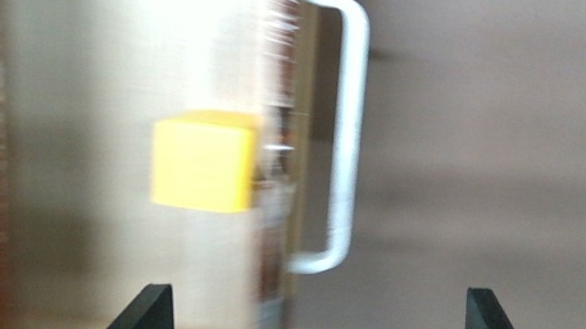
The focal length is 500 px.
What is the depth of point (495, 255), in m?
0.440
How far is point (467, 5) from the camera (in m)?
0.413
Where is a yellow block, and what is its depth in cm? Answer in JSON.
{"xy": [204, 150], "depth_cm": 27.5}
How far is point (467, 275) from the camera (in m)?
0.446
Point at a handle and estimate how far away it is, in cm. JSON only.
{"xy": [355, 21], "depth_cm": 29.3}
